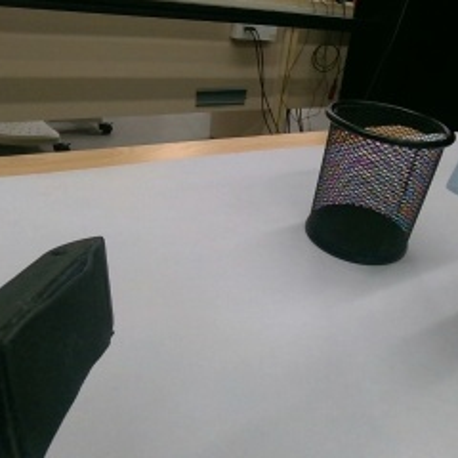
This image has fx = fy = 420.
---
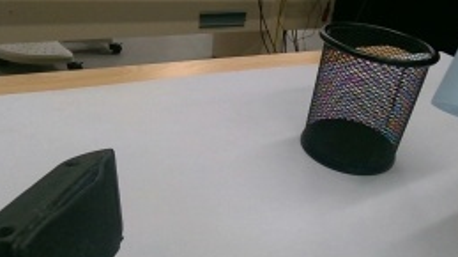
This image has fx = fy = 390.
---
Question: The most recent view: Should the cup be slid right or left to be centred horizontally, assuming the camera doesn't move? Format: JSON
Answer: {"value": "left"}

